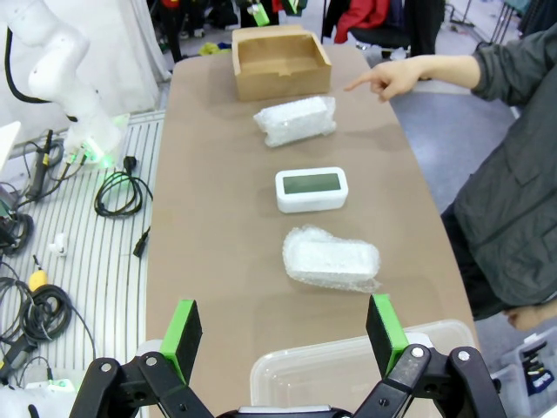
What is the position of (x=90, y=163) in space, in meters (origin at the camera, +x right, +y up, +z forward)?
(-0.583, 0.162, 0.856)

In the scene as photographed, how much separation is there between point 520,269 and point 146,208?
2.981 feet

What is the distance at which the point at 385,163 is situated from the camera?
680mm

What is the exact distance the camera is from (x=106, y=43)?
150.3 centimetres

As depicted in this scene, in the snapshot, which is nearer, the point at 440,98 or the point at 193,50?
the point at 440,98

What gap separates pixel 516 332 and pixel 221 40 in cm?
309.8

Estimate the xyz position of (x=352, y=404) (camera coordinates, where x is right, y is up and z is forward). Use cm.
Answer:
(11.9, -30.3, 43.7)

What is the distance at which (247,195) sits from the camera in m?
0.643

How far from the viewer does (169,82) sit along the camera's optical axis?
2.232m

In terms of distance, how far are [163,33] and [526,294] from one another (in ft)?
9.862

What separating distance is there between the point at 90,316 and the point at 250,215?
469mm

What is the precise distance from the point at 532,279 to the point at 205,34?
3.052 m

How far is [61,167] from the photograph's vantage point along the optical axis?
34.10 inches

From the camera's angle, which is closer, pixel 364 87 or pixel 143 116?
pixel 364 87

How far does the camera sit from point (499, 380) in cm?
105.3

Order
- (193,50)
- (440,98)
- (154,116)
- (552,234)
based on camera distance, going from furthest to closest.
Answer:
(193,50), (440,98), (154,116), (552,234)

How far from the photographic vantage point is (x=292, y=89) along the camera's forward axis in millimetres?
780

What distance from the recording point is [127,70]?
1.719m

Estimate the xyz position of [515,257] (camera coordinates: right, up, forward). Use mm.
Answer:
(496, -87, 529)

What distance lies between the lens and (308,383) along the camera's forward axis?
46.1cm

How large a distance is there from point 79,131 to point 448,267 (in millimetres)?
1011

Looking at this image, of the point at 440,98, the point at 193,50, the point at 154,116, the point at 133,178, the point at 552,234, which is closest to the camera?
the point at 552,234

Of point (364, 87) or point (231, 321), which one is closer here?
point (231, 321)
